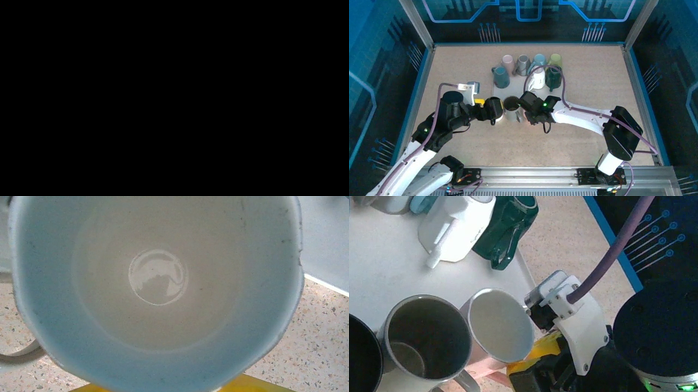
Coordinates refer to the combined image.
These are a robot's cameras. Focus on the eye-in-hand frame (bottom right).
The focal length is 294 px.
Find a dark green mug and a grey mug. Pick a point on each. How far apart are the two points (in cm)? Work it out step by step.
Dark green mug: at (507, 223), depth ≈ 43.3 cm
Grey mug: at (422, 347), depth ≈ 33.9 cm
Gap in the image plane ≈ 19.9 cm
Depth gap = 43.3 − 33.9 = 9.4 cm
Total distance = √(gap in the image plane² + depth gap²) = √(19.9² + 9.4²) = 22.0 cm
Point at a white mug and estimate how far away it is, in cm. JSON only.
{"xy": [459, 219], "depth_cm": 37.8}
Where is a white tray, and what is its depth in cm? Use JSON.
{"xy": [383, 264], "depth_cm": 38.7}
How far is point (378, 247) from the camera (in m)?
0.394
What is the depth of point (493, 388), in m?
0.393
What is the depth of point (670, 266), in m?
0.730
